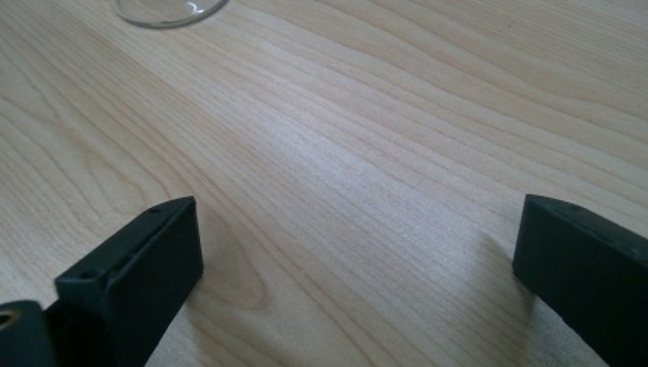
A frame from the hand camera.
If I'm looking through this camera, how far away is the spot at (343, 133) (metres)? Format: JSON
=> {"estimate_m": 0.118}
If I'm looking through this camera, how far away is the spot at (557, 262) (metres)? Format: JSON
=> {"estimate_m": 0.070}
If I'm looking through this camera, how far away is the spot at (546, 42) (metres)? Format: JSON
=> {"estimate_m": 0.138}
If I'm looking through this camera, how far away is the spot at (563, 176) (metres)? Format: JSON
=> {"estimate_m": 0.109}
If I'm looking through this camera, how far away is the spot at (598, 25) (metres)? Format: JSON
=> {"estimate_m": 0.143}
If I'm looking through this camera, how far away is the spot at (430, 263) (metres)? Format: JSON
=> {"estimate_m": 0.096}
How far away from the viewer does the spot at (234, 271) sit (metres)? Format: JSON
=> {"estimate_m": 0.096}
